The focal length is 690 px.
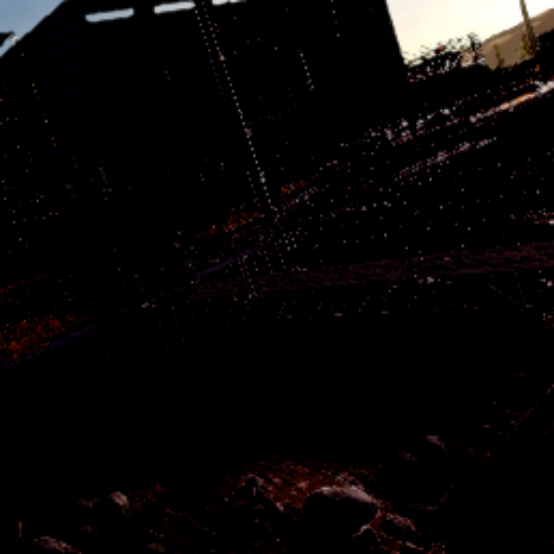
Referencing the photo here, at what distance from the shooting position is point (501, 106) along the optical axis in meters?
48.7

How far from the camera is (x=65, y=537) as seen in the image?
42.3ft

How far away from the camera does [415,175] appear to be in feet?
81.2

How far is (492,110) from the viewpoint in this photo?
4716 cm
